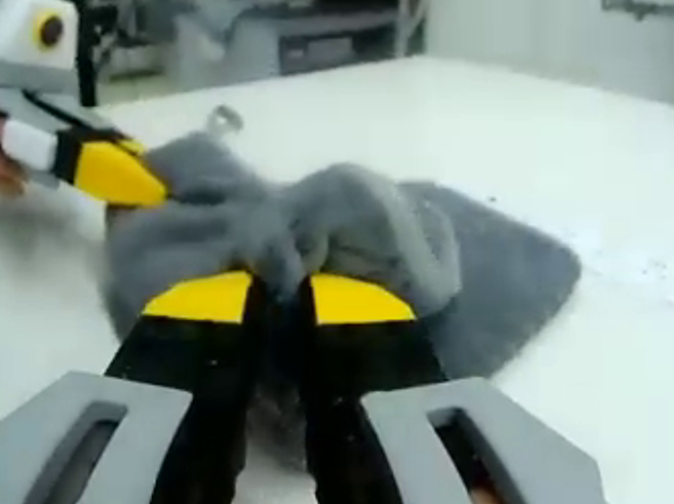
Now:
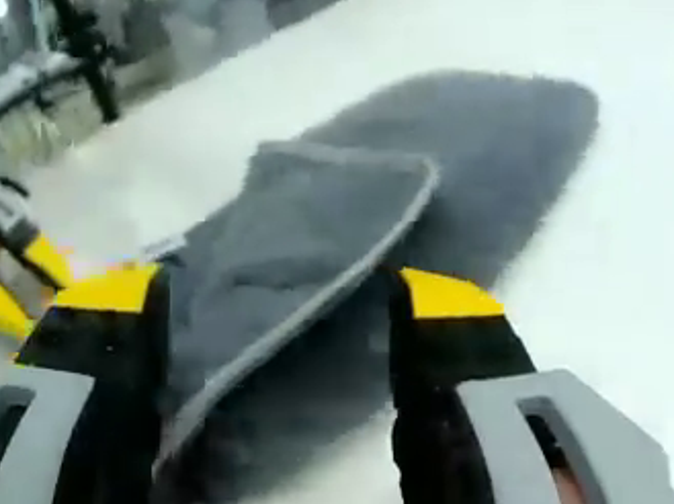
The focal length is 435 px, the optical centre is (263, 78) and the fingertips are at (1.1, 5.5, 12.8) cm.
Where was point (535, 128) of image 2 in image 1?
[525, 262]
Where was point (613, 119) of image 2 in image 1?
[595, 279]
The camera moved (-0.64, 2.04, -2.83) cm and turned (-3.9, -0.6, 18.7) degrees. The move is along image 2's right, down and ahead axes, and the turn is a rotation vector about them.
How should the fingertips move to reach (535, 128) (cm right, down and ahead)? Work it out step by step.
Match in image 1: (525, 262)
Lens distortion: too large to triangulate
Depth by eye ≈ 22.8 cm
Right of the camera ≈ 16.7 cm
Down from the camera ≈ 3.1 cm
From the fingertips = (right, down, depth) − fingertips = (16.7, 3.1, 22.8) − (1.1, 5.5, 12.8) = (15.6, -2.4, 10.0) cm
Would closing now pinch that exact spot? no
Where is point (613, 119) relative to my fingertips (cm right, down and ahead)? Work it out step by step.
Match in image 1: (595, 279)
Lens distortion: too large to triangulate
Depth by eye ≈ 22.0 cm
Right of the camera ≈ 23.3 cm
Down from the camera ≈ 2.8 cm
From the fingertips = (right, down, depth) − fingertips = (23.3, 2.8, 22.0) − (1.1, 5.5, 12.8) = (22.2, -2.7, 9.2) cm
Would closing now pinch that exact spot? no
